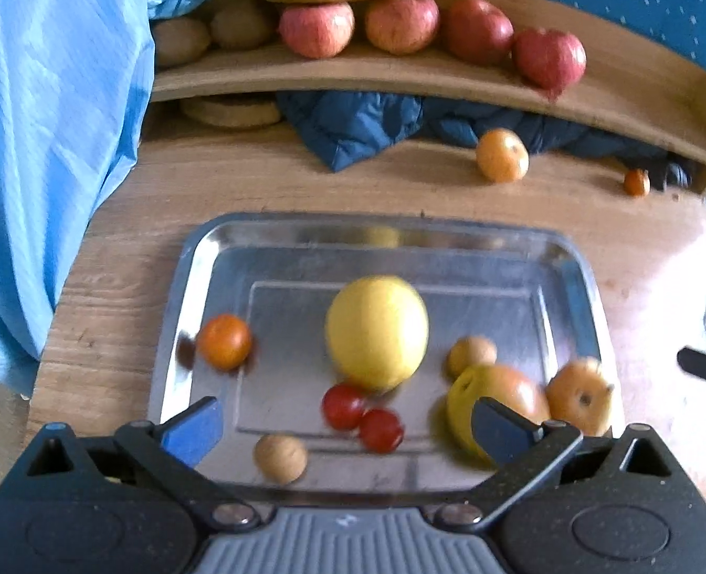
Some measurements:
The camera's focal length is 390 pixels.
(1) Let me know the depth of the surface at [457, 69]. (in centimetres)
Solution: Approximately 29.7 centimetres
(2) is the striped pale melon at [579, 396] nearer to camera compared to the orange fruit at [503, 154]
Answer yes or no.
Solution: Yes
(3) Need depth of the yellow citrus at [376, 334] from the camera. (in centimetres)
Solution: Approximately 19.4 centimetres
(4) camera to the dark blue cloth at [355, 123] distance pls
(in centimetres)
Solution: Approximately 30.4 centimetres
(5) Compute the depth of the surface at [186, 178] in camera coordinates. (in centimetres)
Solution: Approximately 31.1 centimetres
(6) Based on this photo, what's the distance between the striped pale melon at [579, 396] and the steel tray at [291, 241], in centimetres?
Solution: Approximately 21.4 centimetres
